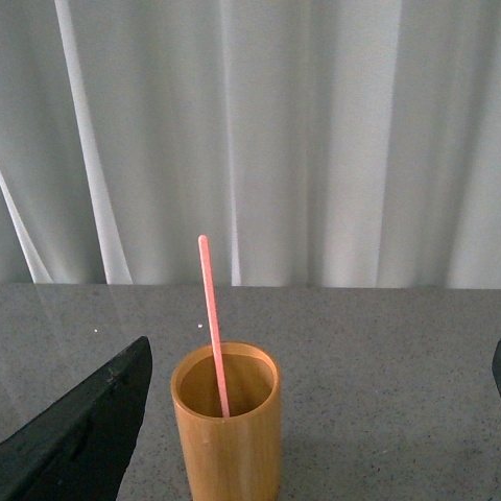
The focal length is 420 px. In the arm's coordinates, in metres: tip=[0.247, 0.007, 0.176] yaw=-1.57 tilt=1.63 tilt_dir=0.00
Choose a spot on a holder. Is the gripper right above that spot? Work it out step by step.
Holder: pixel (229, 425)
Spot straight below the gripper: below the image
Error right in the image ≈ -0.047 m
Error up in the image ≈ 0.118 m
Image right, in the arm's axes = (cos(yaw), sin(yaw)) = (cos(-1.57), sin(-1.57)) = (0.001, -1.000)
Image up, in the arm's axes = (-sin(yaw), cos(yaw)) = (1.000, 0.001)
Move = error right · image right + error up · image up = -0.047 · (0.001, -1.000) + 0.118 · (1.000, 0.001) = (0.118, 0.047) m
Target = tip + move = (0.247, 0.007) + (0.118, 0.047) = (0.365, 0.054) m
Length of the move = √(0.118² + 0.047²) = 0.127 m
Lined up (within 0.02 m)? 0.127 ≥ 0.02, so no
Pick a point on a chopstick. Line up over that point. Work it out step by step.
Chopstick: pixel (213, 317)
Spot straight below the gripper: below the image
Error right in the image ≈ -0.064 m
Error up in the image ≈ 0.191 m
Image right, in the arm's axes = (cos(yaw), sin(yaw)) = (cos(-1.57), sin(-1.57)) = (0.001, -1.000)
Image up, in the arm's axes = (-sin(yaw), cos(yaw)) = (1.000, 0.001)
Move = error right · image right + error up · image up = -0.064 · (0.001, -1.000) + 0.191 · (1.000, 0.001) = (0.191, 0.064) m
Target = tip + move = (0.247, 0.007) + (0.191, 0.064) = (0.438, 0.071) m
Length of the move = √(0.191² + 0.064²) = 0.201 m
Lined up already (within 0.02 m)? 0.201 ≥ 0.02, so no
